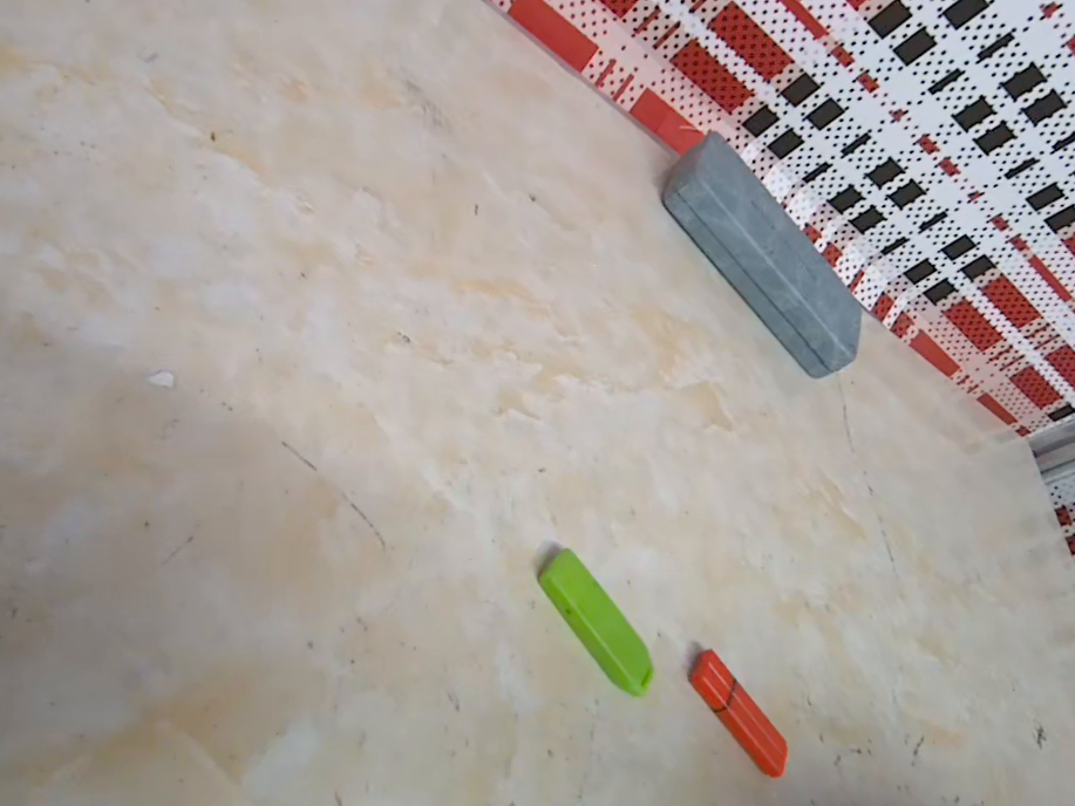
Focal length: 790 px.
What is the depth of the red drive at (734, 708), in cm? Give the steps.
Actual span ≈ 6.1 cm
Edges: (693, 656), (785, 771)
Span in the image = √((785 - 693)² + (771 - 656)²) = 147 px
Depth = focal length × actual span / span in the image = 790 × 6.1 / 147 = 32.8 cm
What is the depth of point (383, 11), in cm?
40.3
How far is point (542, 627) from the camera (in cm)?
29.7
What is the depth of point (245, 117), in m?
0.312
